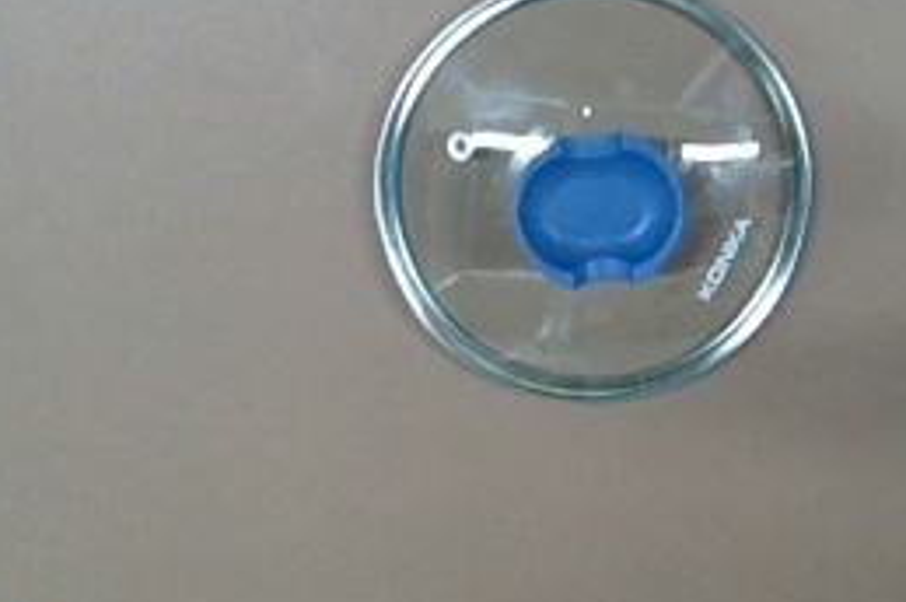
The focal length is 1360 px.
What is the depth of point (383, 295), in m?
0.556
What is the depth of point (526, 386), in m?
0.559
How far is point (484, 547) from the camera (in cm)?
57.0
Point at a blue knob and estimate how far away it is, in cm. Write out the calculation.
Position in the image: (596, 197)
Opposite edges: (515, 210), (683, 210)
Span in the image = 683 - 515 = 168 px
Real span ≈ 6.1 cm
Distance = focal length * real span / span in the image = 1360 * 6.1 / 168 = 49.4 cm
